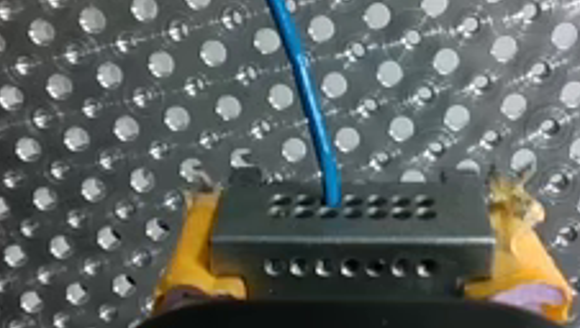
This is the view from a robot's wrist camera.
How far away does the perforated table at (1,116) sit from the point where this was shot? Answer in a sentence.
In this image, the depth of the perforated table at (1,116) is roughly 302 millimetres.
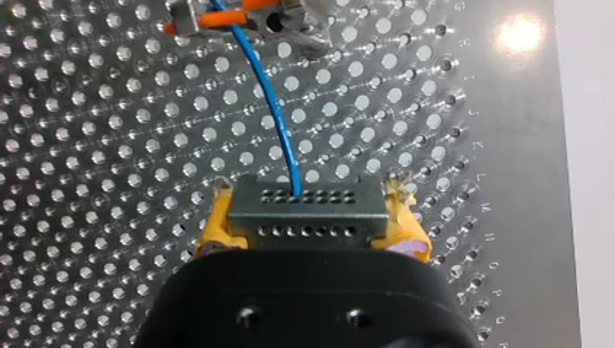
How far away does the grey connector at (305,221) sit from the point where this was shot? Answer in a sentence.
In this image, the depth of the grey connector at (305,221) is roughly 131 millimetres.
